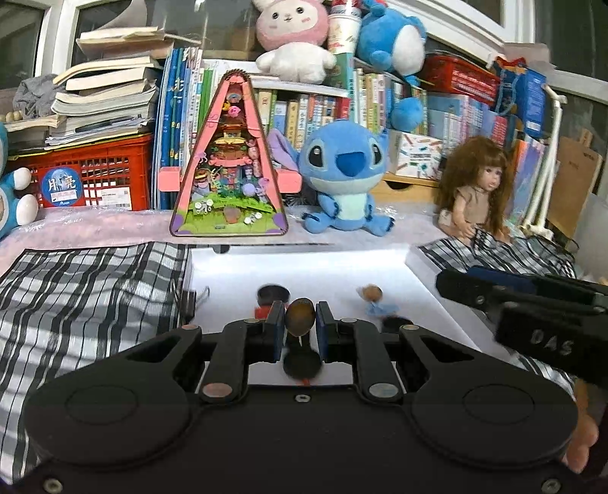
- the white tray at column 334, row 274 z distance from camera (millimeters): 346
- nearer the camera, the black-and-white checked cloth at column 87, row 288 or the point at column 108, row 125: black-and-white checked cloth at column 87, row 288
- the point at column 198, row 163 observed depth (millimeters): 366
